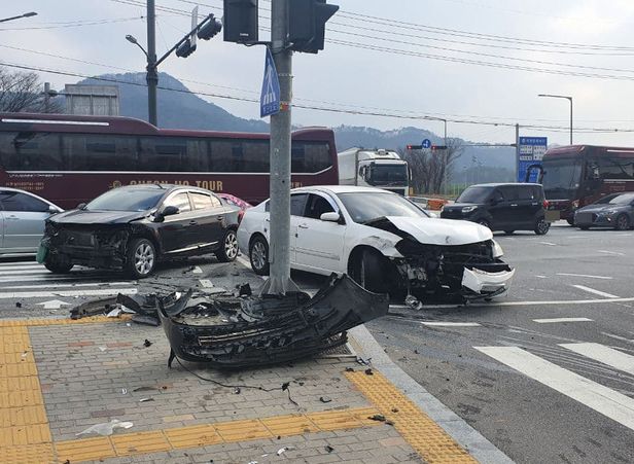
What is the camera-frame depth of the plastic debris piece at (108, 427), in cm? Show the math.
Edges: (77, 436), (131, 421)
Actual size across the line of sight ≈ 37.0 cm
Apparent size = √((131 - 77)² + (436 - 421)²) = 56 px
Focal length ≈ 670 px
Distance from the camera = focal length × actual size / apparent size = 670 × 37.0 / 56 = 442.7 cm
